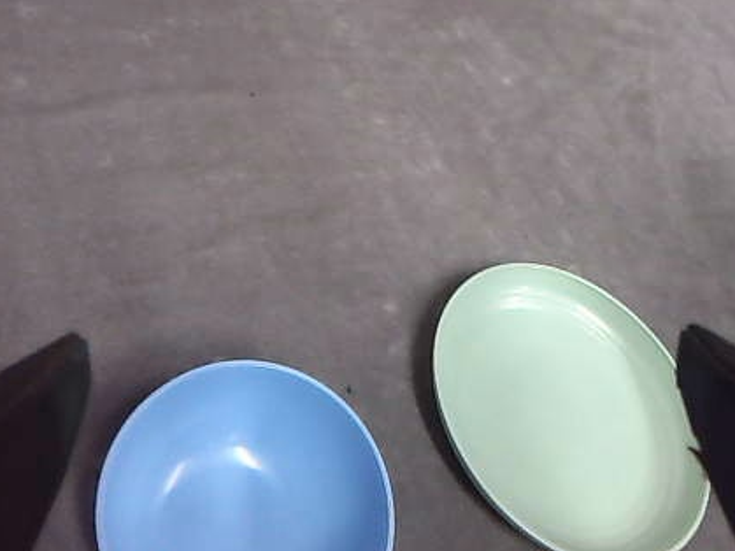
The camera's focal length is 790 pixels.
the green plate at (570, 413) horizontal side vs hand	right
TCP approach offset of the blue bowl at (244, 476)	0.225 meters
forward distance from the jaw tips along the approach axis to the green plate	0.326 meters
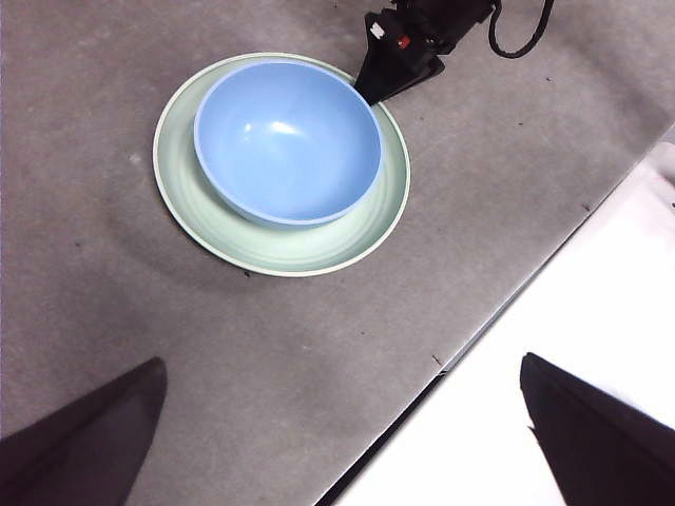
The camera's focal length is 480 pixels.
the bowl at (287, 142) horizontal side vs hand	left
TCP approach offset of the bowl at (287, 142)	0.315 meters
forward distance from the jaw tips along the approach axis to the plate at (276, 250)	0.240 meters
